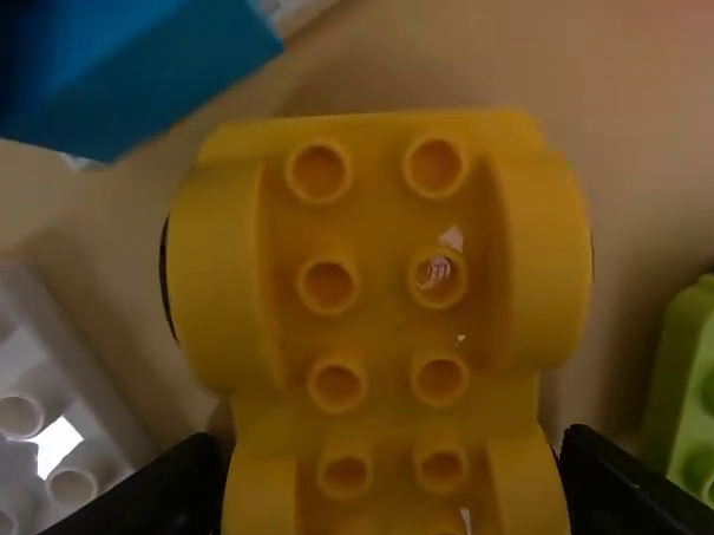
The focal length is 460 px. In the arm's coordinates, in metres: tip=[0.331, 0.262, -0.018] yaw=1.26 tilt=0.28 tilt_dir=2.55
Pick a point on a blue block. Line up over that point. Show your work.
Blue block: at (66, 82)
Going straight down, the gripper lands at: (390, 455)
Offset right in the image ≈ -0.039 m
Offset up in the image ≈ 0.064 m
Image right, in the arm's axes = (cos(yaw), sin(yaw)) = (cos(1.26), sin(1.26)) = (0.306, 0.952)
Image up, in the arm's axes = (-sin(yaw), cos(yaw)) = (-0.952, 0.306)
Move = offset right × image right + offset up × image up = -0.039 × (0.306, 0.952) + 0.064 × (-0.952, 0.306) = (-0.073, -0.018) m
Target = tip + move = (0.331, 0.262) + (-0.073, -0.018) = (0.258, 0.244) m
Distance to move = √((-0.073)² + (-0.018)²) = 0.075 m
Lined up already (within 0.02 m)? 0.075 ≥ 0.02, so no
